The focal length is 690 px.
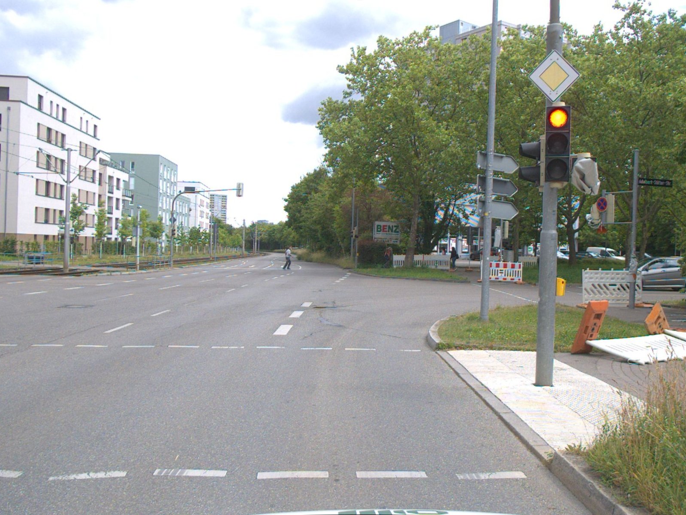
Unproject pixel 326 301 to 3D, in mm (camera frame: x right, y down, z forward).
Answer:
(-472, 1243, 20755)

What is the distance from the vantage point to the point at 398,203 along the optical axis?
49003mm

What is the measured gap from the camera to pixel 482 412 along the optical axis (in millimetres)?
6714

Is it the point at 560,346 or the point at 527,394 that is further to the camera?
the point at 560,346

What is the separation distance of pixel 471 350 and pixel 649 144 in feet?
80.3

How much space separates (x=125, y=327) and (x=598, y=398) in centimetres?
919

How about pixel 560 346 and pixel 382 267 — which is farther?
pixel 382 267

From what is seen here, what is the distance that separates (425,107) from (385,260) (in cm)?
1294

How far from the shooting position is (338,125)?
42433 mm

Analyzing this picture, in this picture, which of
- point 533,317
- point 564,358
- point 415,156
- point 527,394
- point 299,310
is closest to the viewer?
point 527,394

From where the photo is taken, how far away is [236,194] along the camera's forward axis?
53226 millimetres

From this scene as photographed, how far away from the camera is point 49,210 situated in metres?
79.1

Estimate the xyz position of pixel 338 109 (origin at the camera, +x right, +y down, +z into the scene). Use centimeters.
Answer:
(-24, -891, 4381)

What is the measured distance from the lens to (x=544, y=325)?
13666mm

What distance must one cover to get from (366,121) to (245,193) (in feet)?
40.6

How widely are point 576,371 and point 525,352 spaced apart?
1711mm

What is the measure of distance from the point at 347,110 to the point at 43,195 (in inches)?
1835

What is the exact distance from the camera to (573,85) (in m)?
7.69

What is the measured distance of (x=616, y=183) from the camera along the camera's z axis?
121 ft

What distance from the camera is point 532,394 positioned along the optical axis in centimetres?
742

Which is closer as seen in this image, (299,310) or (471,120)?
(299,310)

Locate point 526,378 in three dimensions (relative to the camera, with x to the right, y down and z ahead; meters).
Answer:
(2.19, 1.38, 8.24)

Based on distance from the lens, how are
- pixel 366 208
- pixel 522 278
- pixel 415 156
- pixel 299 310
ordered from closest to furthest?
pixel 299 310 < pixel 522 278 < pixel 415 156 < pixel 366 208
